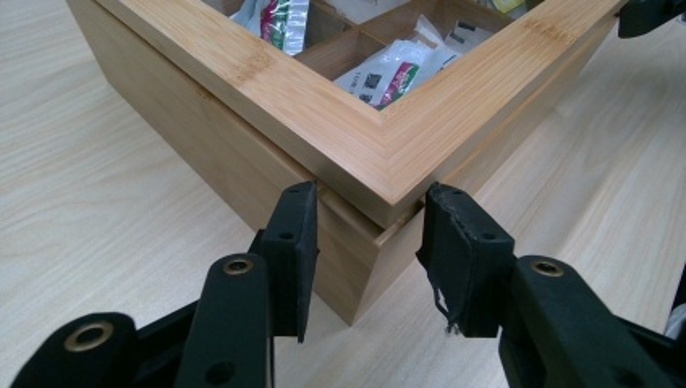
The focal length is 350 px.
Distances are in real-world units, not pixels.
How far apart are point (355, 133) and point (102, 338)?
7.2cm

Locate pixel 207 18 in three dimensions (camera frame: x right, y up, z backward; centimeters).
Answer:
(-4.9, 6.4, -12.6)

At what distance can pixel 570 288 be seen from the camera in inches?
2.39

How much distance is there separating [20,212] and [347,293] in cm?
17.1

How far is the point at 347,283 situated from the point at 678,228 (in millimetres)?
210

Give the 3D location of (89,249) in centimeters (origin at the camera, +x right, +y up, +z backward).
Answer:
(-12.1, -2.7, -16.6)

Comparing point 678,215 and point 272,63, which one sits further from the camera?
point 678,215

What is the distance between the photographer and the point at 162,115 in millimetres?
183

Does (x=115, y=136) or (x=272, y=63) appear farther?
(x=115, y=136)

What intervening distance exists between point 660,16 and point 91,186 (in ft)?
1.064

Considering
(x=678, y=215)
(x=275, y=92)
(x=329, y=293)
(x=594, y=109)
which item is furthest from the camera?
(x=594, y=109)

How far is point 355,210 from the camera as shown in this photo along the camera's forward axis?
0.089m

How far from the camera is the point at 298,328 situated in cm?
7.7

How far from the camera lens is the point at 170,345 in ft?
0.213

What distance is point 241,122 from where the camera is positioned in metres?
0.105

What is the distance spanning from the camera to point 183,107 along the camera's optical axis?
152 mm

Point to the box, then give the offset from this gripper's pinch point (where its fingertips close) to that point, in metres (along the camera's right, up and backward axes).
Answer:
[348, 136], offset (-0.008, 0.023, 0.016)

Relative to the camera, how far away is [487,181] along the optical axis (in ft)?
0.697
